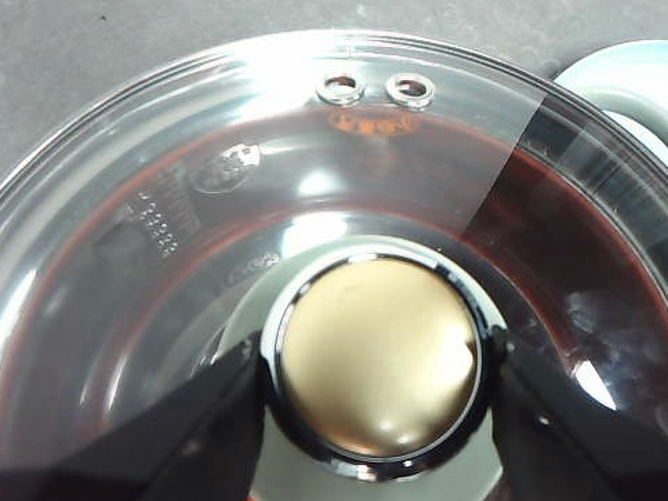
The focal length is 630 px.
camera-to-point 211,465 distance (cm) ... 9.5
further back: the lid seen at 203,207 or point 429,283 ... lid seen at 203,207
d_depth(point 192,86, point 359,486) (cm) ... 8.5
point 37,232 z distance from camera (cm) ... 19.3
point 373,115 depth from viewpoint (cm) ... 21.3
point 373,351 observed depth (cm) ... 11.3
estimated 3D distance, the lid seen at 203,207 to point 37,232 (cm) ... 5.1
